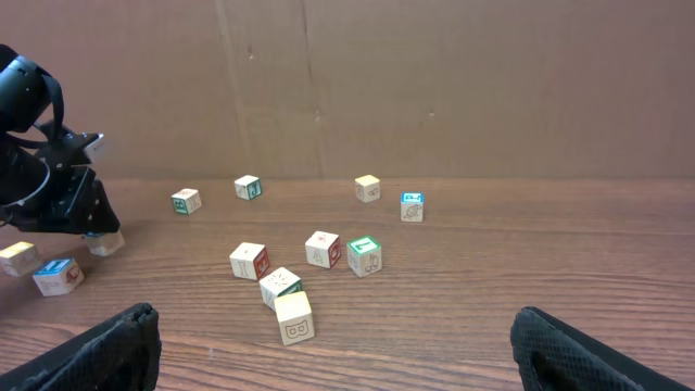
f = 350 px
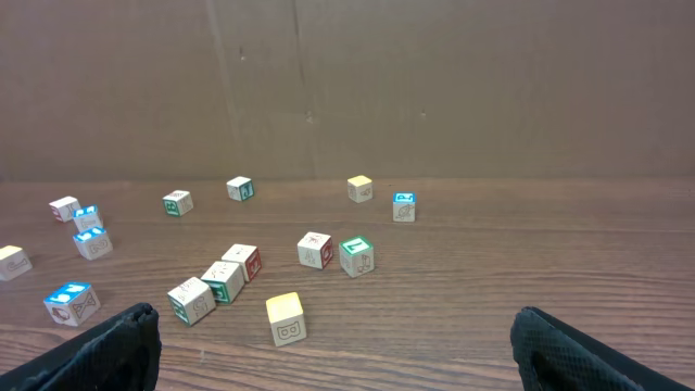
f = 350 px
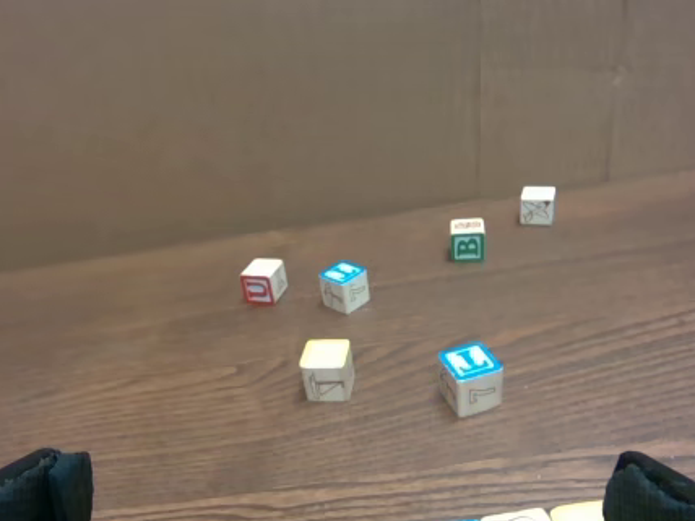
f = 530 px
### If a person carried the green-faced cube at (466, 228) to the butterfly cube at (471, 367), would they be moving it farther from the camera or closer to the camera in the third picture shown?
closer

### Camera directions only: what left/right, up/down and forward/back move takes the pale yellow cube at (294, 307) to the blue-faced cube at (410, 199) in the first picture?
136 millimeters to the right; 95 millimeters up; 168 millimeters forward

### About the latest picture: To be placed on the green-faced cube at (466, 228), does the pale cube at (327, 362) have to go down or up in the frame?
up

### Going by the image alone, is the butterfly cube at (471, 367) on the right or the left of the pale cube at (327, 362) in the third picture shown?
right

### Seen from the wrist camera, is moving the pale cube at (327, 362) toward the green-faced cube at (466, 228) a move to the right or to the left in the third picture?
right

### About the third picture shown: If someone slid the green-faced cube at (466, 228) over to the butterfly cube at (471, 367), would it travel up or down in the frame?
down

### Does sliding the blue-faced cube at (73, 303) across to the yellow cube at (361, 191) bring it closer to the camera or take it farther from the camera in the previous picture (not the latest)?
farther

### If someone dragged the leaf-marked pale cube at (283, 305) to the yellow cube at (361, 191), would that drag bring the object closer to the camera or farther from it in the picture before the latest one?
farther

